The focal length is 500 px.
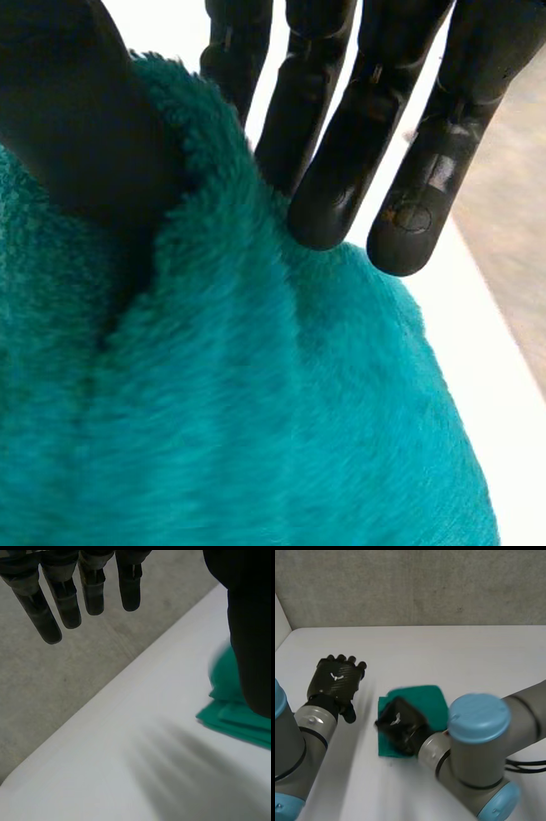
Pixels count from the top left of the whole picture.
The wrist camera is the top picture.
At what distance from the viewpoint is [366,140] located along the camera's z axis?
0.12 meters

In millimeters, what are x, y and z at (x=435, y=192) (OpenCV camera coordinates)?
(38, -19, 117)

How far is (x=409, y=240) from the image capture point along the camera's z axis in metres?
0.12

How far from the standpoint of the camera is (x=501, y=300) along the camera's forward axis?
2.307ft

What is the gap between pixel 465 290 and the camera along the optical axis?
63.1cm

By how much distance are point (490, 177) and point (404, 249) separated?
2.410 ft

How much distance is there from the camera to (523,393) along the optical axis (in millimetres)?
584

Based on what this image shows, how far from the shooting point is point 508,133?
77.5 cm

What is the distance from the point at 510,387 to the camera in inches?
21.77

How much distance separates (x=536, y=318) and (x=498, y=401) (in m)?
0.22

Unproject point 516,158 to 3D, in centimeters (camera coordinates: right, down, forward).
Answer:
(36.3, -17.2, 75.5)

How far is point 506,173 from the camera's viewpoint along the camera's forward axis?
75.8 cm
